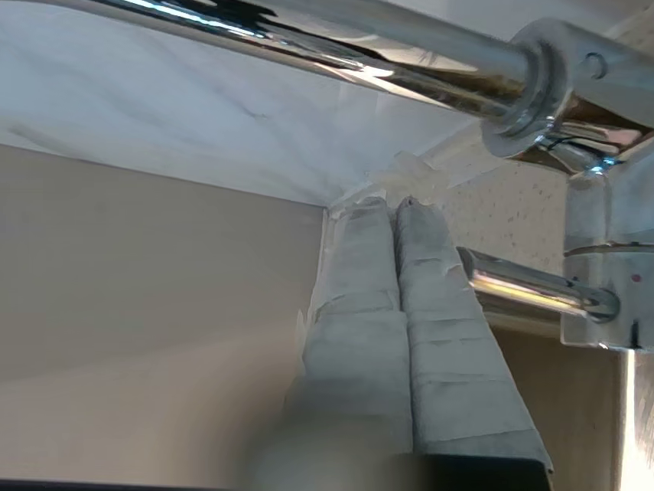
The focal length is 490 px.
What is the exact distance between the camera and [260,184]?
53.0cm

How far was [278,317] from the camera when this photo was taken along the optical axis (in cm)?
55.2

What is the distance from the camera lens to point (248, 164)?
0.48 meters

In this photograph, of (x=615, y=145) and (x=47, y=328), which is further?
(x=47, y=328)

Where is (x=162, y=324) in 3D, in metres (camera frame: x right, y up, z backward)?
(-0.170, -0.081, -0.512)

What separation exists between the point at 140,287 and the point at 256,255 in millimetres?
125

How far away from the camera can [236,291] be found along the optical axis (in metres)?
0.54

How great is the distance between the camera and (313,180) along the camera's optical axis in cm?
50.2

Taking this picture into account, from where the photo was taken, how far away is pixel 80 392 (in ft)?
1.58

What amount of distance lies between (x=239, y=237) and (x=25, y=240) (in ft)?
0.68

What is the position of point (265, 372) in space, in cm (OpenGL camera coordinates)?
(-6.7, -13.9, -54.2)

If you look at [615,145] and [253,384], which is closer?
[615,145]

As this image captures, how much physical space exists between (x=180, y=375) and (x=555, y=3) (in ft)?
1.50

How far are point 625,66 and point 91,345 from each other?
496 millimetres

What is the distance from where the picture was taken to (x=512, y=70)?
0.458 feet

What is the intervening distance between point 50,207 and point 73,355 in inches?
5.74

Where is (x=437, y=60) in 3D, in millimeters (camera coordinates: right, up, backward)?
(31, 51, -135)

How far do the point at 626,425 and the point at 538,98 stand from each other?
39.3 cm

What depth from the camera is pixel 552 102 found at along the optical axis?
5.50 inches

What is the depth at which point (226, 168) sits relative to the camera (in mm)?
491
